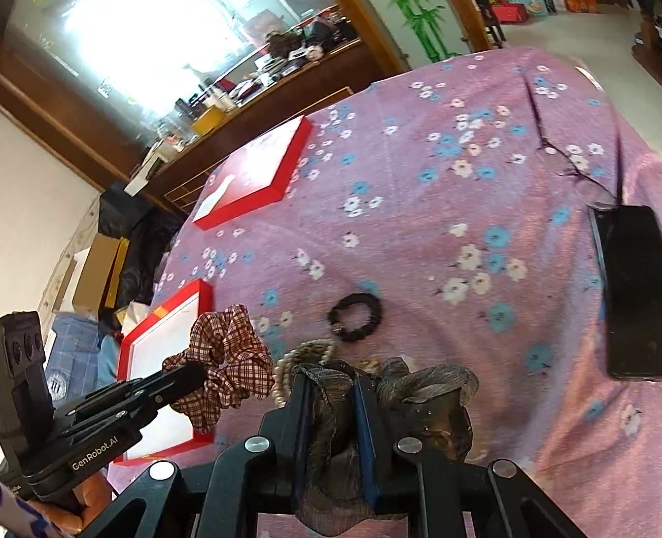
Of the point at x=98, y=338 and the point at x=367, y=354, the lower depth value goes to the point at x=367, y=354.
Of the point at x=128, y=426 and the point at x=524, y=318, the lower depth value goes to the point at x=128, y=426.
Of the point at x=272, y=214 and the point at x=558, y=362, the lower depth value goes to the point at x=558, y=362.
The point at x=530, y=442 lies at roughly 6.2 inches from the camera.
